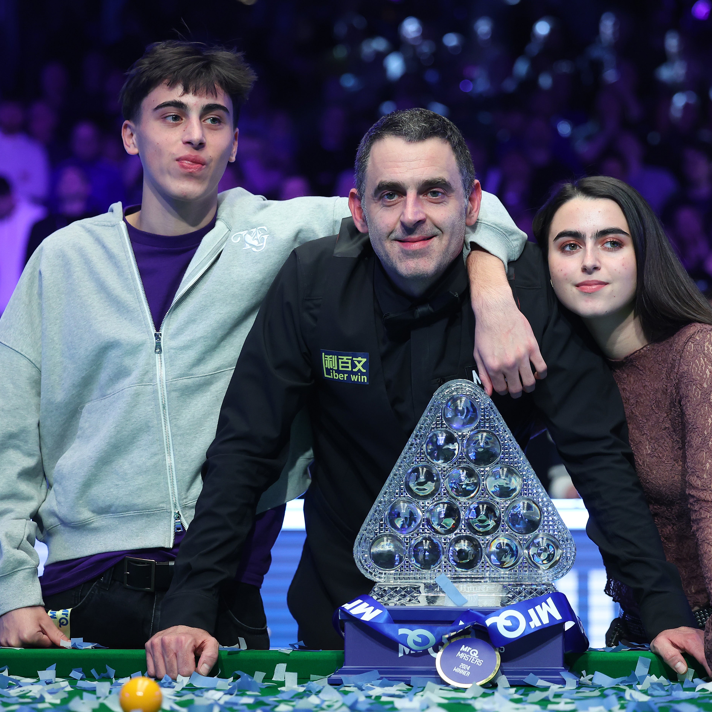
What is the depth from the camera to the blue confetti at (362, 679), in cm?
365.0
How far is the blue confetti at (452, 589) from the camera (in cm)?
372.4
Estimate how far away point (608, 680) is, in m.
3.664
